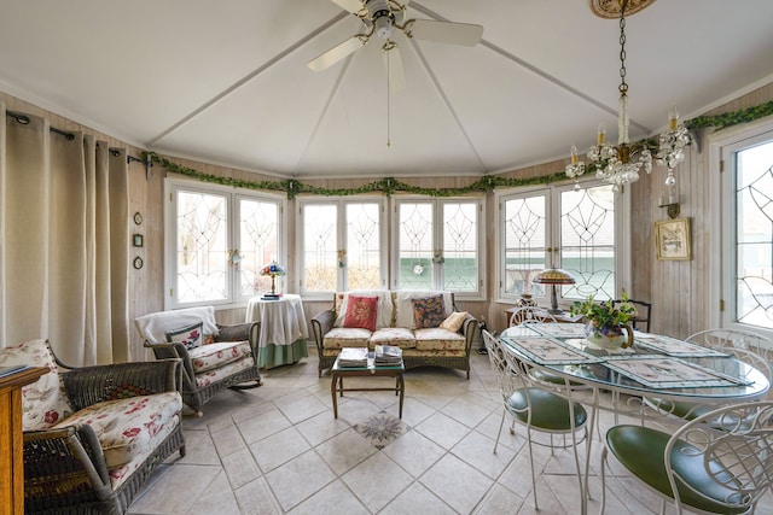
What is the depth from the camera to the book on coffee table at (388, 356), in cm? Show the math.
Edges: (374, 355), (402, 355)
Real size across the line of sight ≈ 24.6 cm
Apparent size = 402 - 374 = 28 px
Focal length ≈ 260 px
Depth = focal length * real size / apparent size = 260 * 24.6 / 28 = 228.4 cm
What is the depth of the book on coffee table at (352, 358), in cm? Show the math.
Edges: (337, 357), (368, 357)
Real size across the line of sight ≈ 26.5 cm
Apparent size = 368 - 337 = 31 px
Depth = focal length * real size / apparent size = 260 * 26.5 / 31 = 222.3 cm
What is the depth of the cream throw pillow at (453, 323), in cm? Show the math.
Edges: (466, 311), (453, 333)
Real size across the line of sight ≈ 30.9 cm
Apparent size = sqrt((466 - 453)^2 + (333 - 311)^2) = 26 px
Depth = focal length * real size / apparent size = 260 * 30.9 / 26 = 309.0 cm
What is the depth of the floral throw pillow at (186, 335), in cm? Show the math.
Edges: (166, 341), (203, 332)
Real size across the line of sight ≈ 36.9 cm
Apparent size = sqrt((203 - 166)^2 + (341 - 332)^2) = 38 px
Depth = focal length * real size / apparent size = 260 * 36.9 / 38 = 252.5 cm
